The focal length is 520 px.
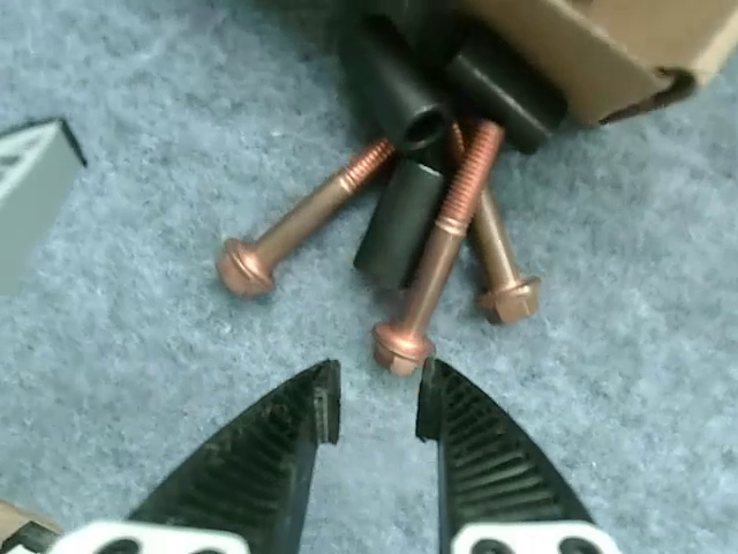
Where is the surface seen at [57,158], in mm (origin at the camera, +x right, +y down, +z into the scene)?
(-61, -22, 98)

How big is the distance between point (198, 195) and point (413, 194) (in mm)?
68

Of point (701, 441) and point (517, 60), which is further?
point (701, 441)

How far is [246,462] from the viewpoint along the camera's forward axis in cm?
8.9

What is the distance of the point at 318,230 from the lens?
162 mm

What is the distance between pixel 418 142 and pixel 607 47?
0.05m

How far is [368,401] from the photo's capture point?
169mm

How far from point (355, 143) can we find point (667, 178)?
0.09 metres

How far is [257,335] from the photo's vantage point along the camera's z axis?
0.551ft

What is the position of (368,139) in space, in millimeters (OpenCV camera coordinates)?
(-4, -42, 156)

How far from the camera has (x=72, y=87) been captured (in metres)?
0.16

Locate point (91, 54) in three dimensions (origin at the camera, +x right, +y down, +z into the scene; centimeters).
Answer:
(-8.8, -6.7, 15.8)

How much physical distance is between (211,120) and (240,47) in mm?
23

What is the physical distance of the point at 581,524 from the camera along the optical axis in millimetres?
78

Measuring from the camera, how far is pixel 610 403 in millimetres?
163

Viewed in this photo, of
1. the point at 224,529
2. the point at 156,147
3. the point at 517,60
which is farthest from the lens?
the point at 156,147

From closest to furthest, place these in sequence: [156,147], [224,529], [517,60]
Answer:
1. [224,529]
2. [517,60]
3. [156,147]

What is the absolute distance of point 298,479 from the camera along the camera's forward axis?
91mm

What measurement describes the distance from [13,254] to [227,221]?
0.250 feet

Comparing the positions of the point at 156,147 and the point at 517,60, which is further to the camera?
the point at 156,147

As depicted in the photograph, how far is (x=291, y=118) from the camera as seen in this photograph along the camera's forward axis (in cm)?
15.7

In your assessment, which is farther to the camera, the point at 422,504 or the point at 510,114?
the point at 422,504

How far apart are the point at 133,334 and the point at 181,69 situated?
0.09m
